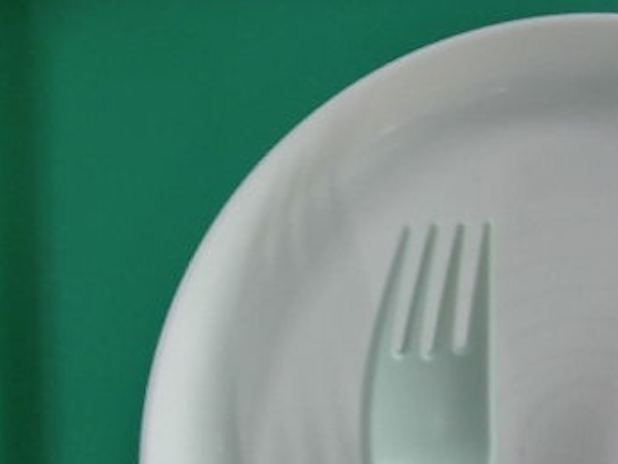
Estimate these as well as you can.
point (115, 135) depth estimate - 195 millimetres
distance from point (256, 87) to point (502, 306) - 74 millimetres
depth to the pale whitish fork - 165 millimetres
